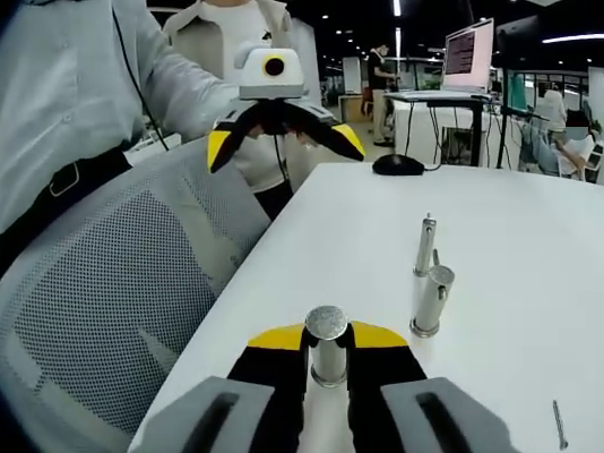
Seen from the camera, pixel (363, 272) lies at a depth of 247 mm.
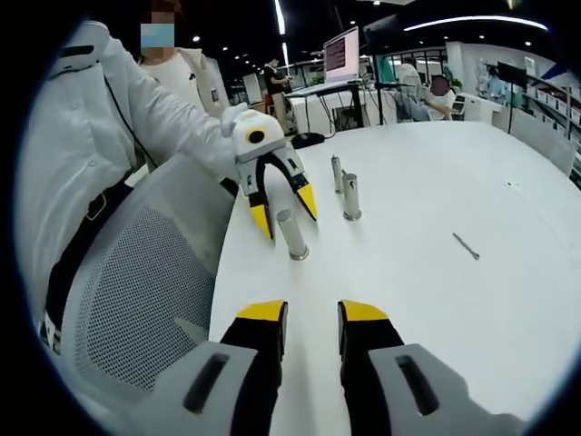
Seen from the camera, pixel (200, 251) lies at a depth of 274 mm.
